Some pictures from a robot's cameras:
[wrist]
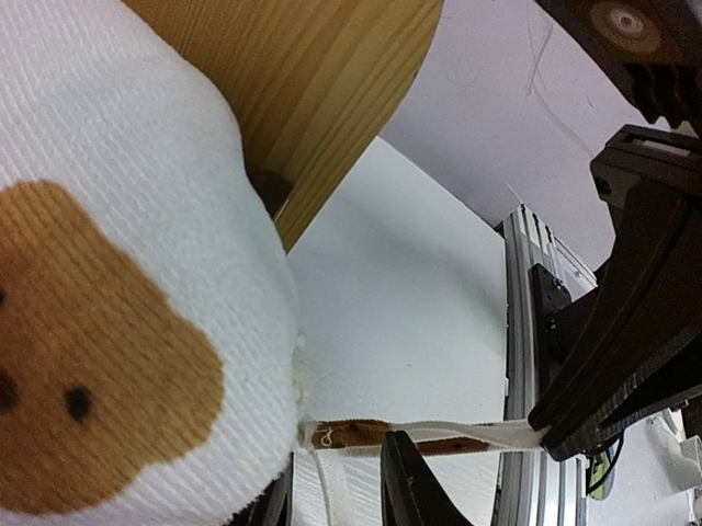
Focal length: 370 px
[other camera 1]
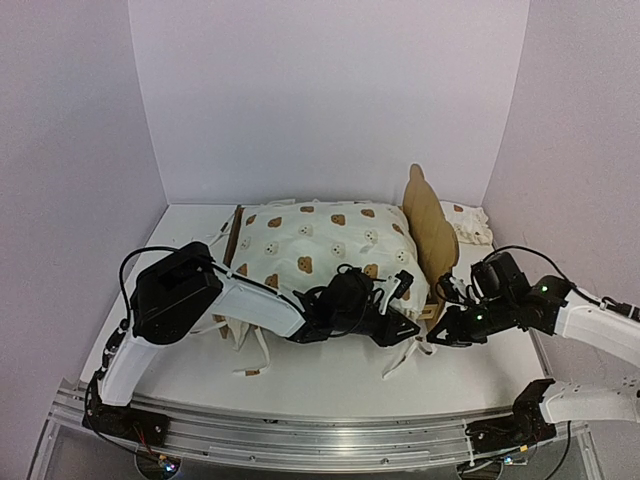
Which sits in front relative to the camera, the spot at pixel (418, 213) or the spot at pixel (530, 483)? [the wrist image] The spot at pixel (530, 483).
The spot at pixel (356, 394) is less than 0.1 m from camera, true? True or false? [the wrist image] False
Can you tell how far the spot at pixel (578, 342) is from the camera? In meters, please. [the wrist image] About 0.086 m.
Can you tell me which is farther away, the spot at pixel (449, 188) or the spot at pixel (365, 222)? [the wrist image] The spot at pixel (449, 188), I'd say.
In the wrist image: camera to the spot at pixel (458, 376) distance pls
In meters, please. Close to 0.248 m.
